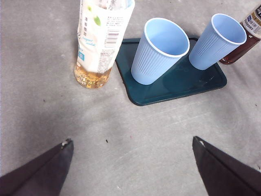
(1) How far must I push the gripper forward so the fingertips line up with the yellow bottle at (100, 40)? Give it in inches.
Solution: Close to 6.0 inches.
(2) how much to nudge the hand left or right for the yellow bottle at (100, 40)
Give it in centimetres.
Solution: Approximately 4.6 centimetres left.
